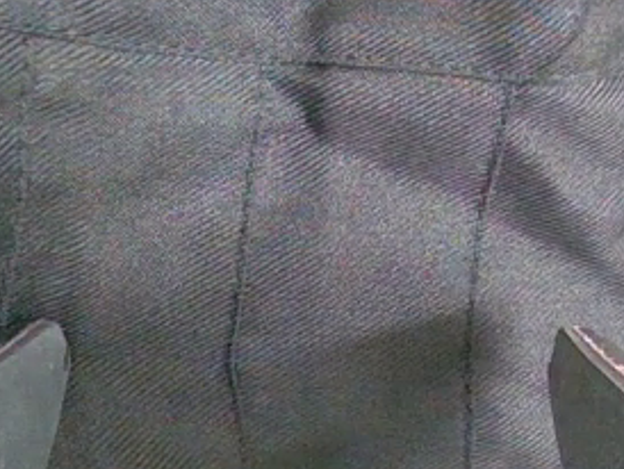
Pick the nearer of the spot at x=616, y=324 and the spot at x=433, y=187.
Options: the spot at x=433, y=187 | the spot at x=616, y=324
=> the spot at x=433, y=187
How far is the spot at x=187, y=155 from me, looking through this camera?
Options: 15 centimetres | 30 centimetres
=> 15 centimetres
I'd like the distance from the camera to the spot at x=67, y=283.
Options: 14 centimetres | 6 centimetres | 9 centimetres
=> 14 centimetres
Camera distance of the spot at x=94, y=372?
Options: 4 centimetres | 7 centimetres | 14 centimetres
=> 14 centimetres
Give me the range from the camera to the spot at x=611, y=326.
Options: 42 centimetres | 30 centimetres | 21 centimetres | 60 centimetres
=> 21 centimetres
Report the depth value at the spot at x=89, y=285.
Options: 14 centimetres | 7 centimetres
=> 14 centimetres
Say how far the spot at x=187, y=155 is from the spot at x=616, y=324.
Options: 12 centimetres | 21 centimetres
=> 12 centimetres
